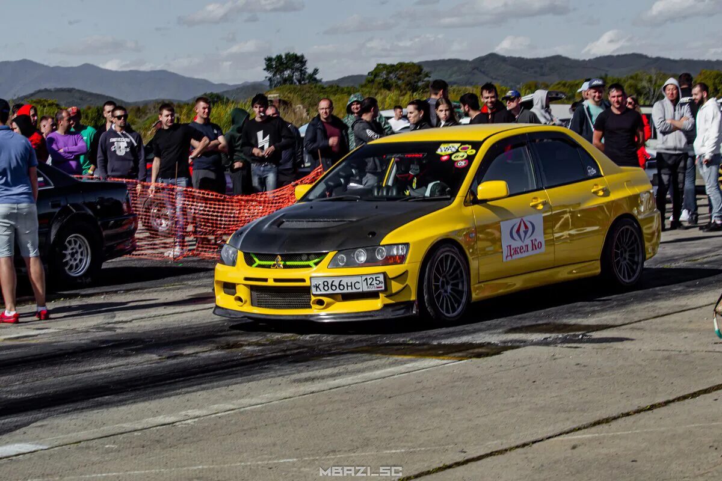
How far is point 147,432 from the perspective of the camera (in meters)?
6.05

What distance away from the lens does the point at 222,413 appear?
641 centimetres

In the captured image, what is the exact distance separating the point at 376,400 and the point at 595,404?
1.22m

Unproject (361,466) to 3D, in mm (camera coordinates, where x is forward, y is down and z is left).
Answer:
(5250, 1026, -1)

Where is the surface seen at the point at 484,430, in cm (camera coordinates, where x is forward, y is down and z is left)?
(582, 96, -62)

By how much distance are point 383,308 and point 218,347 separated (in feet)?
4.17

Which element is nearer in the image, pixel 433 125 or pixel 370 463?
pixel 370 463

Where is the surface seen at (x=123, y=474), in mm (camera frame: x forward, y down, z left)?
(5273, 1069, 1082)

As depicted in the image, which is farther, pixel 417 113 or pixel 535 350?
pixel 417 113

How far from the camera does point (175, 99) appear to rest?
174 ft

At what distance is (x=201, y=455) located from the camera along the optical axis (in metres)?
5.54

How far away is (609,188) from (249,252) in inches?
139

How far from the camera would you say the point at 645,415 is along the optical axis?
595 centimetres

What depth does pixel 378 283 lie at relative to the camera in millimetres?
8688

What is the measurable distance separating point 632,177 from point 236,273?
4109 millimetres

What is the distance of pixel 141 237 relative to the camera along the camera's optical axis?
1612cm

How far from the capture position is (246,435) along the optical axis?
5891 millimetres

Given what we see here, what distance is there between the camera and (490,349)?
8055mm

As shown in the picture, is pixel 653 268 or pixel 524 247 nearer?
pixel 524 247

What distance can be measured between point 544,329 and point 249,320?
2.59 meters

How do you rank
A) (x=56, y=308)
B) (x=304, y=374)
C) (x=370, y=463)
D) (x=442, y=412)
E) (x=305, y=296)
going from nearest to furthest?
(x=370, y=463)
(x=442, y=412)
(x=304, y=374)
(x=305, y=296)
(x=56, y=308)

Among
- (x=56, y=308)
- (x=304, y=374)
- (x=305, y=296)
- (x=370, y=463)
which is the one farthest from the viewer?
(x=56, y=308)

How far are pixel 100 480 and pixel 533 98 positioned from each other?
47.1 feet
